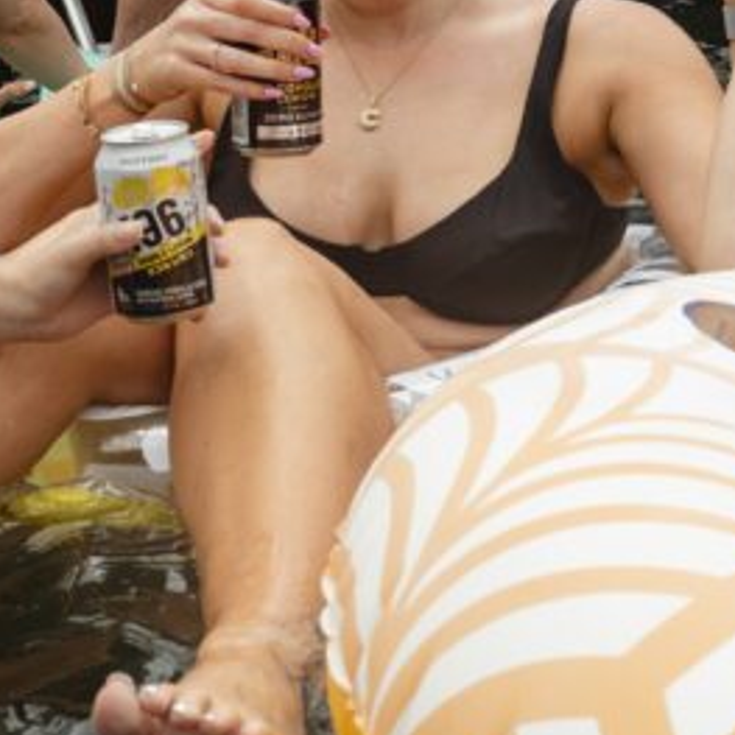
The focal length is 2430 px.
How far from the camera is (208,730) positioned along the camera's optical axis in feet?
6.78

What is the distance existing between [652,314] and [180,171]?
0.50 metres

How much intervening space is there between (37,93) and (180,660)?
2.31 m

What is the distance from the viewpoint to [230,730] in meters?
2.08

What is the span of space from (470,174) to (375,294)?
186 millimetres

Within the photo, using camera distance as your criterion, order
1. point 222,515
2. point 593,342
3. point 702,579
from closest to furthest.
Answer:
point 702,579
point 593,342
point 222,515

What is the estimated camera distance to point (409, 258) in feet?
9.56

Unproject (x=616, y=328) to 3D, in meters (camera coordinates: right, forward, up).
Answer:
(0.21, 2.08, 0.03)

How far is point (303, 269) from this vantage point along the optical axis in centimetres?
271

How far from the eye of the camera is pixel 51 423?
277cm

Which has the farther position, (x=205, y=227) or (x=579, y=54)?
(x=579, y=54)

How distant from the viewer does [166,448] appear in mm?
2881

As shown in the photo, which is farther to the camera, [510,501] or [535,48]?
[535,48]

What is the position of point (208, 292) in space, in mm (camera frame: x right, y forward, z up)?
(-157, 2399, 74)

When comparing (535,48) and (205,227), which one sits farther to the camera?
(535,48)

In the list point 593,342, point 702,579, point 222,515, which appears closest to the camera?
point 702,579

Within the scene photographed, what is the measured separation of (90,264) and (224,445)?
24cm

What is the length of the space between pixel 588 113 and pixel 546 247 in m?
0.17

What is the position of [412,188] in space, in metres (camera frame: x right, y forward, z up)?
(0.05, 2.93, 0.22)

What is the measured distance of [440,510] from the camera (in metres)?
1.91

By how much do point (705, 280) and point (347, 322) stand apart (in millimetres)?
655

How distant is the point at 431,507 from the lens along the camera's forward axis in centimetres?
193

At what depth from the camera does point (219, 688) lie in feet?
7.12
